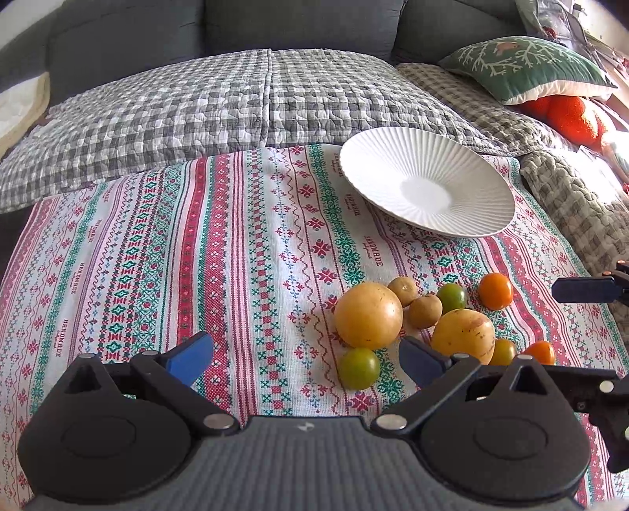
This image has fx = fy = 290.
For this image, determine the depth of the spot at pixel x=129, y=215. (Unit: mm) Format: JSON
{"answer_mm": 298}
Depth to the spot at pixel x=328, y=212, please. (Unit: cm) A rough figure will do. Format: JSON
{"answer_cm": 30}
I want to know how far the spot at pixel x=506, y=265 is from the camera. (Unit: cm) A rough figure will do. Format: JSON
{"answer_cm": 26}
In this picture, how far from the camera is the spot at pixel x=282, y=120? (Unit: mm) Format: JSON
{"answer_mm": 361}
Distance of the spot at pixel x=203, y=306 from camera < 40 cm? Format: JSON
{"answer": true}
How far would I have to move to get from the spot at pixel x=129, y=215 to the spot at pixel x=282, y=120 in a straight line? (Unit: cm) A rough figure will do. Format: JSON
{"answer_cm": 23}
